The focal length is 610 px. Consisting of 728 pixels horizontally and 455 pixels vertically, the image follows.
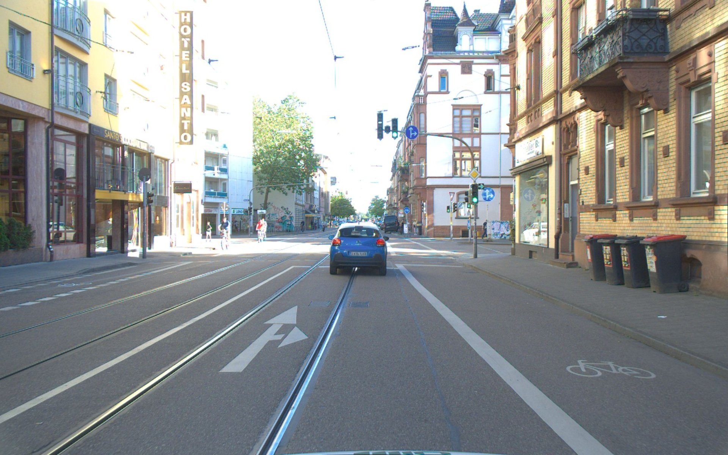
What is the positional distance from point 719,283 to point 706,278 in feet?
1.42

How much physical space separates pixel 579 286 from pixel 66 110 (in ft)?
63.6

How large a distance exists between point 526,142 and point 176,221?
22.1m

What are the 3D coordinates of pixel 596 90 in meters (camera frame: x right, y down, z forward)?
(5.60, -3.13, 15.12)

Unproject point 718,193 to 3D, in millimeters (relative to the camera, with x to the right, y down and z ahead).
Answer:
(6306, -520, 11069)

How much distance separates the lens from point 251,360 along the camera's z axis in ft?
22.6

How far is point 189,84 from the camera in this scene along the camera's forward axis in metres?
36.0

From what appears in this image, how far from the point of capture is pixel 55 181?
75.9ft

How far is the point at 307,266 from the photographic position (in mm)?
20625

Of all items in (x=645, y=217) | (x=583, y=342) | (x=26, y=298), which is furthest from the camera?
(x=645, y=217)

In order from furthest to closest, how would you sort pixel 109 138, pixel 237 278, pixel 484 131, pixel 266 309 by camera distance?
pixel 484 131
pixel 109 138
pixel 237 278
pixel 266 309

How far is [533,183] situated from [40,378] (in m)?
21.5

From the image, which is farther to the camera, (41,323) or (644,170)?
(644,170)

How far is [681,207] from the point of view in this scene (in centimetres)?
1251

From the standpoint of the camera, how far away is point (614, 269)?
13.8 m

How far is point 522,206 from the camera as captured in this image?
2496 cm

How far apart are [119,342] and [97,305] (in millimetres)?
4123

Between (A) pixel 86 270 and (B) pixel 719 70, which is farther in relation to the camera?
(A) pixel 86 270

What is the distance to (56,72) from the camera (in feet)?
74.4

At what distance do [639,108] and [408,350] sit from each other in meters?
10.3

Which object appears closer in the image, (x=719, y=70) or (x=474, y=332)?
(x=474, y=332)

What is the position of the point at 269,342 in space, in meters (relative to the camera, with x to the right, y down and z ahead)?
(-1.28, 1.45, 7.84)

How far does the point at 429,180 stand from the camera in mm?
59866
